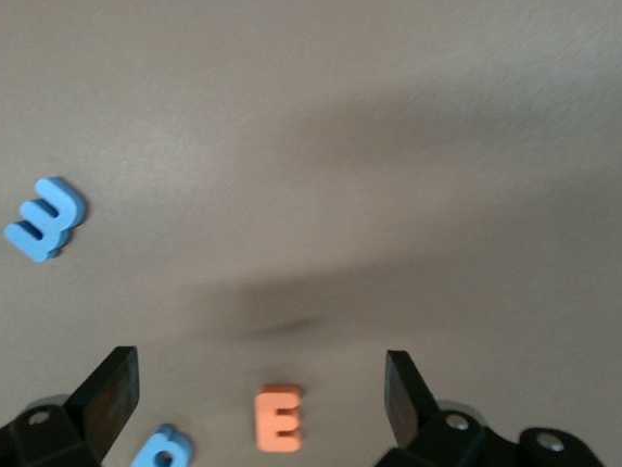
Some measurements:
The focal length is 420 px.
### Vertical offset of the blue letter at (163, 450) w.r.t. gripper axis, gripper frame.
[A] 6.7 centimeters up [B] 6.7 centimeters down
B

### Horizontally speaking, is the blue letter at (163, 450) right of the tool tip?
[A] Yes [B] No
B

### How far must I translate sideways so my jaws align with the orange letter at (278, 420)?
0.5 centimeters to the right.

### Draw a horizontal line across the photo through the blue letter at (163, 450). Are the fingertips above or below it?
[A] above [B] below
A

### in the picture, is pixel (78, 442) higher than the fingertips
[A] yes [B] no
B

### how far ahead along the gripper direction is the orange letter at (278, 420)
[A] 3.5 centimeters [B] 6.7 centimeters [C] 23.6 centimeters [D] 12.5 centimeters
A

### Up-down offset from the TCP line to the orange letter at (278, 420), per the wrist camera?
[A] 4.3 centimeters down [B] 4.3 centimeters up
A

